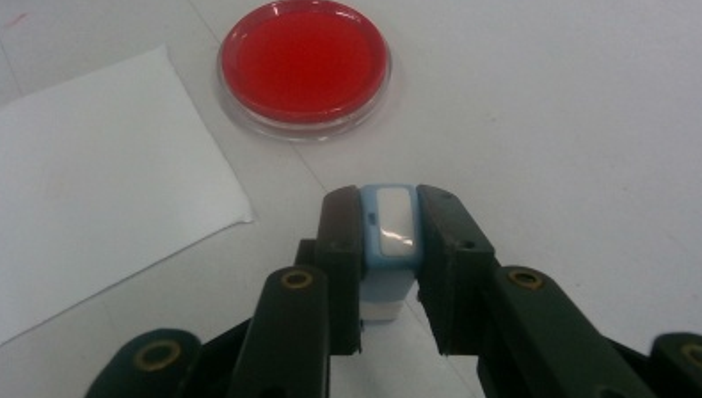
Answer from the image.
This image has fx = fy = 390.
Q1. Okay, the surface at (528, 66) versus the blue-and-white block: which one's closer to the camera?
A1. the blue-and-white block

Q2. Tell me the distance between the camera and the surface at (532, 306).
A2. roughly 6.2 centimeters

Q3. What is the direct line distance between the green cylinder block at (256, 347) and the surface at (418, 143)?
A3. not visible

